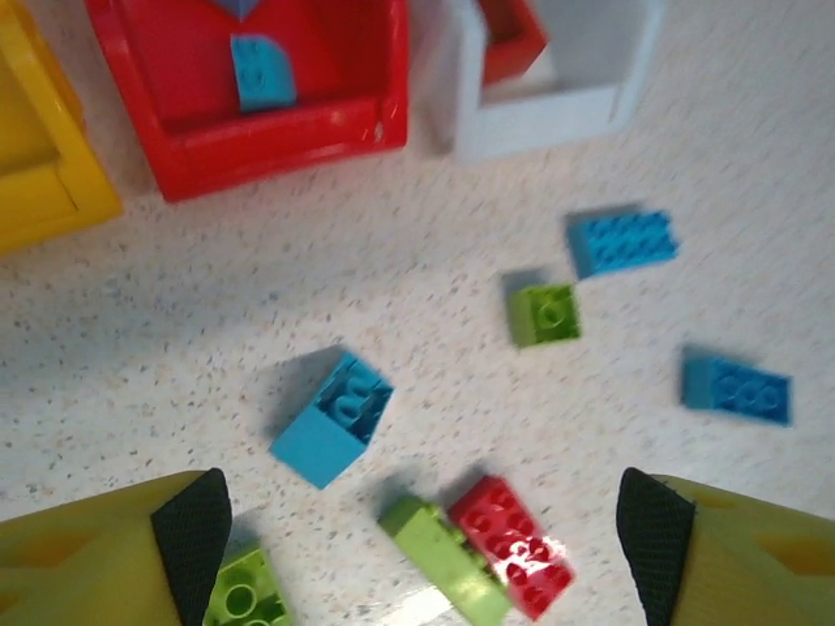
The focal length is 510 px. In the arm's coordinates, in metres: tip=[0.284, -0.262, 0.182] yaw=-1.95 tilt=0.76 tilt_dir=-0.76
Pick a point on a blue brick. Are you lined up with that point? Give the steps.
Blue brick: pixel (333, 417)
Going straight down, the gripper lands at: (320, 457)
Offset right in the picture ≈ 0.005 m
Offset up in the picture ≈ 0.017 m
Picture right, in the arm's axes = (cos(yaw), sin(yaw)) = (cos(-1.95), sin(-1.95)) = (-0.370, -0.929)
Picture up, in the arm's axes = (-sin(yaw), cos(yaw)) = (0.929, -0.370)
Move = offset right × picture right + offset up × picture up = 0.005 × (-0.370, -0.929) + 0.017 × (0.929, -0.370) = (0.014, -0.011) m
Target = tip + move = (0.284, -0.262) + (0.014, -0.011) = (0.298, -0.273) m
Length of the move = √(0.014² + (-0.011)²) = 0.018 m
Lined up (within 0.02 m)? 0.018 < 0.02, so yes
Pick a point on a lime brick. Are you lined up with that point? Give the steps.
Lime brick: pixel (441, 561)
Going straight down, the gripper lands at: (320, 457)
Offset right in the picture ≈ 0.056 m
Offset up in the picture ≈ -0.046 m
Picture right, in the arm's axes = (cos(yaw), sin(yaw)) = (cos(-1.95), sin(-1.95)) = (-0.370, -0.929)
Picture up, in the arm's axes = (-sin(yaw), cos(yaw)) = (0.929, -0.370)
Move = offset right × picture right + offset up × picture up = 0.056 × (-0.370, -0.929) + (-0.046) × (0.929, -0.370) = (-0.063, -0.035) m
Target = tip + move = (0.284, -0.262) + (-0.063, -0.035) = (0.221, -0.297) m
Length of the move = √((-0.063)² + (-0.035)²) = 0.072 m
Lined up (within 0.02 m)? 0.072 ≥ 0.02, so no
